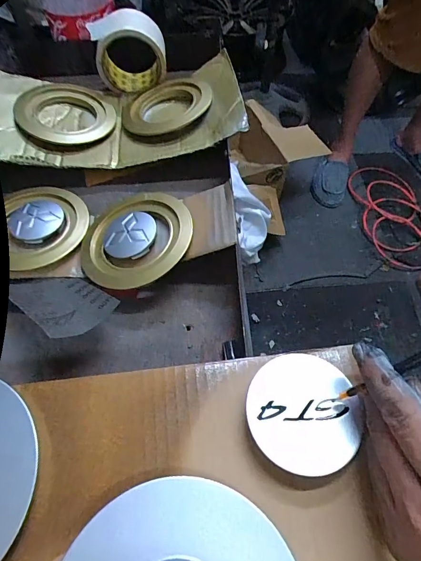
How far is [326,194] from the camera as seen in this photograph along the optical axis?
1.252 m

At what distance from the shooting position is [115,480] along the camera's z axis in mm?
227

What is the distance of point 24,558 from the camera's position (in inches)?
8.14

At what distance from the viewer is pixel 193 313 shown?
13.82 inches

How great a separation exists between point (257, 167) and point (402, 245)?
56.8 cm

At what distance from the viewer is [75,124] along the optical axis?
45.9 cm

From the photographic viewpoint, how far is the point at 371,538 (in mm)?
211

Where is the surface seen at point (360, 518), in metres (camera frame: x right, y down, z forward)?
(0.093, 0.148, 0.216)

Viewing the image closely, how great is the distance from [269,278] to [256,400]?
0.879 m

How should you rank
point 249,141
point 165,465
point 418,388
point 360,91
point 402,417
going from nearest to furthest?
point 402,417 < point 418,388 < point 165,465 < point 249,141 < point 360,91

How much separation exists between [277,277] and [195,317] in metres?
0.783

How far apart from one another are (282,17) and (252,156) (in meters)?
0.736

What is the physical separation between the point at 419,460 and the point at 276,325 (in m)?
0.888

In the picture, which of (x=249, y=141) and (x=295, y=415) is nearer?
(x=295, y=415)

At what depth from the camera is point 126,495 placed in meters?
0.215

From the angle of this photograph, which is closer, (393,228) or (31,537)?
(31,537)

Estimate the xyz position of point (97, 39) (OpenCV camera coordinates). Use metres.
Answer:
(-0.142, -0.302, 0.436)

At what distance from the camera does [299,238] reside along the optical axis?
1.146 metres

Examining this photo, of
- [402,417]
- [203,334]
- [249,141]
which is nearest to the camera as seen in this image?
[402,417]

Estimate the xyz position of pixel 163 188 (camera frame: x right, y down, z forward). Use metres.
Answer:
(-0.058, -0.113, 0.429)

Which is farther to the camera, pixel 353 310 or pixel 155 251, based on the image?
pixel 353 310

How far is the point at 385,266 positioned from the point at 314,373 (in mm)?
1018

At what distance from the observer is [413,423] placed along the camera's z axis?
0.571 feet
